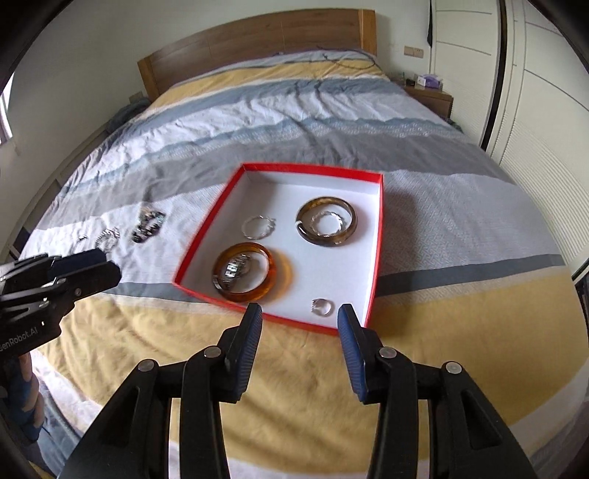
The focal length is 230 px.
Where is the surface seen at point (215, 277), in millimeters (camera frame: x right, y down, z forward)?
(-96, 30, 246)

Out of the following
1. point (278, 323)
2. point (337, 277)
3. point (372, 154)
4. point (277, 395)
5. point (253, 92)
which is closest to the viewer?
point (277, 395)

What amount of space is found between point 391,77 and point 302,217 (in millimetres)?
1708

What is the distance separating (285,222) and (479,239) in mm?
265

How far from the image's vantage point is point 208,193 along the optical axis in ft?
1.15

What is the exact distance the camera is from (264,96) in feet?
2.38

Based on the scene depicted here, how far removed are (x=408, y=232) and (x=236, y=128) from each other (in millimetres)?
512

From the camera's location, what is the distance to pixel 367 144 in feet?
1.28

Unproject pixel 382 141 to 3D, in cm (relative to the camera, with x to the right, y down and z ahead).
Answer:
(16.5, -22.0, 39.7)

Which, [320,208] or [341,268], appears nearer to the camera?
[341,268]

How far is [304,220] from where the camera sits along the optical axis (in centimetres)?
28.3

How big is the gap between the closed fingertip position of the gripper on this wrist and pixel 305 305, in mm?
98

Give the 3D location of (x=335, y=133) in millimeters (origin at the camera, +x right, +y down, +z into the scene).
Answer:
(75, -246, 426)

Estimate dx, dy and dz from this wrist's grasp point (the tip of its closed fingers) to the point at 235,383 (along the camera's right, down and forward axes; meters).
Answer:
(-0.023, 0.008, -0.064)

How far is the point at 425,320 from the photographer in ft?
0.63

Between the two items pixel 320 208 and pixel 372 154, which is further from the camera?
pixel 372 154

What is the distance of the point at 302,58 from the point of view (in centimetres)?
99.3

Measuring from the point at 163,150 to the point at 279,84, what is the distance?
0.66 meters

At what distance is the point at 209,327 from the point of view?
0.725ft

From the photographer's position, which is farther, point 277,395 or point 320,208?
point 320,208

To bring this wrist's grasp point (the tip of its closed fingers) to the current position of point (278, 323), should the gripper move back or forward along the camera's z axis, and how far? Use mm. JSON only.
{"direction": "forward", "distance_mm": 85}

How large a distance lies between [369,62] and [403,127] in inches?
37.84

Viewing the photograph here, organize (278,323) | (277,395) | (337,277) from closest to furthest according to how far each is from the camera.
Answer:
(277,395)
(278,323)
(337,277)

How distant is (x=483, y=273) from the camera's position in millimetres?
206

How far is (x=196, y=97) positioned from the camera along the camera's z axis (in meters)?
0.97

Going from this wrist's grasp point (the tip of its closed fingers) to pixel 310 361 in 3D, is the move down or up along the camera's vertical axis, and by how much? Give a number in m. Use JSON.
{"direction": "down", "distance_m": 0.065}

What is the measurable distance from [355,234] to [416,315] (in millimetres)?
119
